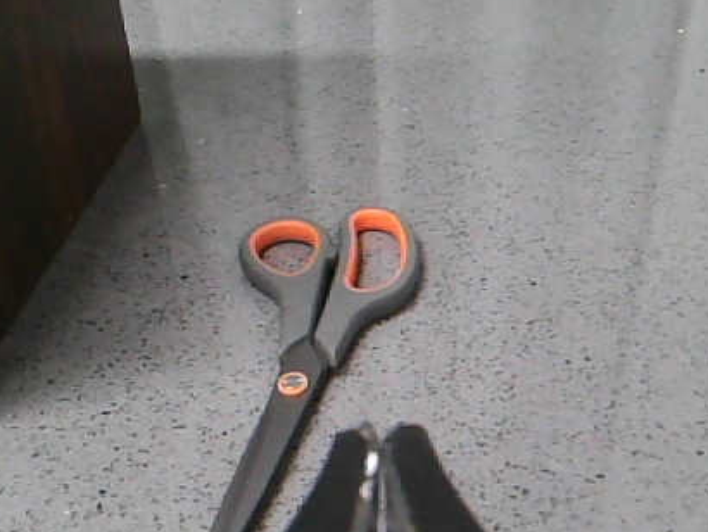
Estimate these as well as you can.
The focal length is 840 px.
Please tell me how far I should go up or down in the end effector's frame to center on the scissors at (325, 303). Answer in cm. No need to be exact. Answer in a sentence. The up/down move of the end effector in its own frame that lines it up with the scissors at (325, 303) is 7 centimetres down.
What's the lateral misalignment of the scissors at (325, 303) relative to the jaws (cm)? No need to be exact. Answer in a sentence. The sideways correction needed to align the end effector with the scissors at (325, 303) is 2 centimetres left.
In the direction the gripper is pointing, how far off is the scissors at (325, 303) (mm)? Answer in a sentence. In the gripper's forward direction, the gap from the tips to the scissors at (325, 303) measures 213 millimetres.
